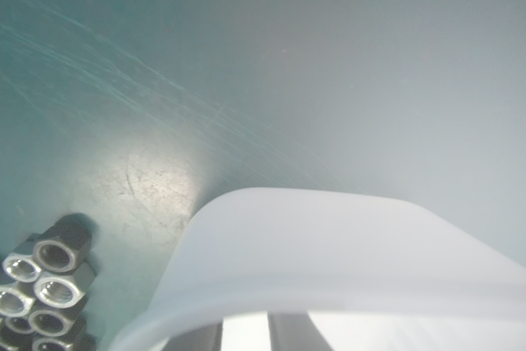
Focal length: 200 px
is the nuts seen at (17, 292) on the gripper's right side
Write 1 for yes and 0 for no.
0
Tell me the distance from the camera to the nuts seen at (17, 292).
11.0 centimeters
